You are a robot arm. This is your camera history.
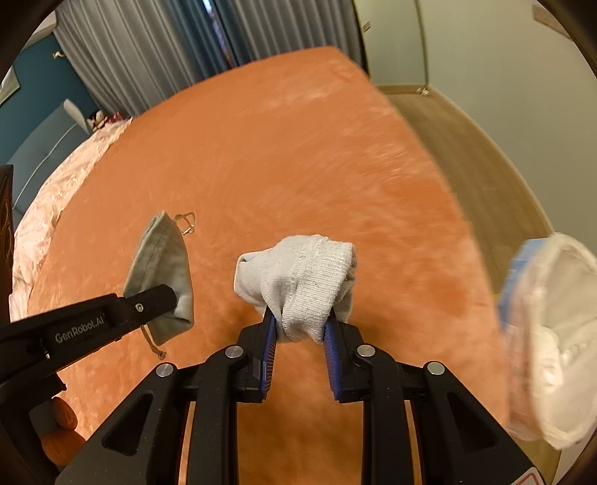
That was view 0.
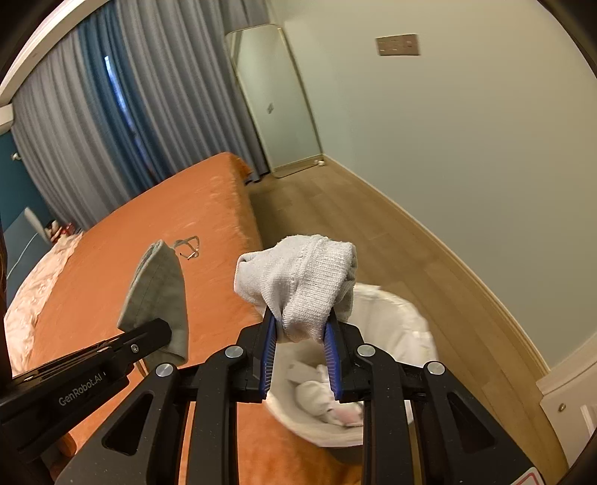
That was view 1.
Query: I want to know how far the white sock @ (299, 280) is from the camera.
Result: 3.9 inches
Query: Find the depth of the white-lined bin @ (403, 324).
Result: 12.3 inches
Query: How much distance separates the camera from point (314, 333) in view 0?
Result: 3.9 inches
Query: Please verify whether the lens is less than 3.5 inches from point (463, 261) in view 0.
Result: no
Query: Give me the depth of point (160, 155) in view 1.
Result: 63.3 inches
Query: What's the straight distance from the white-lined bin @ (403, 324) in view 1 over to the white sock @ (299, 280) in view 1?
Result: 11.2 inches
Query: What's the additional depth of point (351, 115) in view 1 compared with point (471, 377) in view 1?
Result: 26.6 inches
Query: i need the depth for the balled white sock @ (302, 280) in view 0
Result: 3.9 inches
